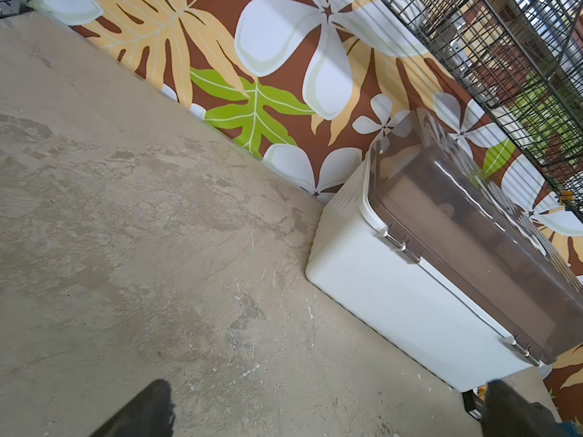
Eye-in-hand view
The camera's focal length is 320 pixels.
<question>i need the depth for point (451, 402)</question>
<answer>It's roughly 0.437 m from the lens.</answer>
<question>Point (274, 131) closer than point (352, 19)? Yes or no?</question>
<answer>No.</answer>
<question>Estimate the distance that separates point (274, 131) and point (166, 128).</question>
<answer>Approximately 0.167 m.</answer>
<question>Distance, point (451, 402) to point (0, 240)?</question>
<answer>approx 0.534 m</answer>
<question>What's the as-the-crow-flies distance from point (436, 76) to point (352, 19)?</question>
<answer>Straight line: 0.146 m.</answer>
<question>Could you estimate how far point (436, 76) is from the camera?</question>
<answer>Depth: 0.448 m.</answer>
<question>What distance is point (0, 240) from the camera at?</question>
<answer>It's roughly 0.255 m from the lens.</answer>
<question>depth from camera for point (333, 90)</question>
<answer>Maybe 0.479 m.</answer>
